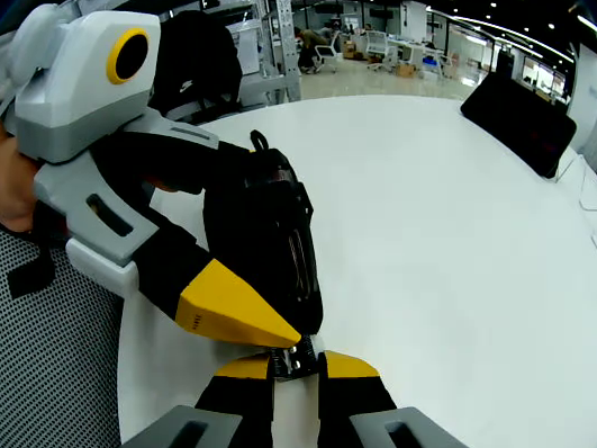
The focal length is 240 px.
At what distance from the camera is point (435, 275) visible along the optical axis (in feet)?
0.501

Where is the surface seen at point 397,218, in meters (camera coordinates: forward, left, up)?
(0.191, -0.084, 0.005)

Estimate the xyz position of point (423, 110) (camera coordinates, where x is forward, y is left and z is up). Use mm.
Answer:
(359, -228, 210)

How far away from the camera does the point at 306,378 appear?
0.388 ft

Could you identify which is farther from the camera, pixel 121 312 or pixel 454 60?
pixel 454 60

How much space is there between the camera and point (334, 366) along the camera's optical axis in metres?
0.087

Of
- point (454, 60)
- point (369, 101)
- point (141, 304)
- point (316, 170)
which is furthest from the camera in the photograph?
point (454, 60)

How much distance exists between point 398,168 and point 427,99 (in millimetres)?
317

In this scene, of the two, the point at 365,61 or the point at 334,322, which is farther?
the point at 365,61

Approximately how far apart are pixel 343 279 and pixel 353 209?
68 millimetres

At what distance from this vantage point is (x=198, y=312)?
7.7 centimetres

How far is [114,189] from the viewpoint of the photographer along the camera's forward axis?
86 millimetres

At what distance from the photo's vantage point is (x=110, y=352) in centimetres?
13.4

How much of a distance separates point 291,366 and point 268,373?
3.1cm

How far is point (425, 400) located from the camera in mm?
97

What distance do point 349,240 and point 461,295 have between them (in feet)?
0.323

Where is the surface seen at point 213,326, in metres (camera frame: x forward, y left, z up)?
(0.081, 0.033, -0.039)

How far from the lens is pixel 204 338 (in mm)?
139

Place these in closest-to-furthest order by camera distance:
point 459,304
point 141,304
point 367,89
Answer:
point 459,304
point 141,304
point 367,89

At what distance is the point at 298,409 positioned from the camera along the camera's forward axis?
106mm

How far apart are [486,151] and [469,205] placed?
15.9 cm

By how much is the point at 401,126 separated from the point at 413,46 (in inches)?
163.96

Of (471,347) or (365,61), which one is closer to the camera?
(471,347)
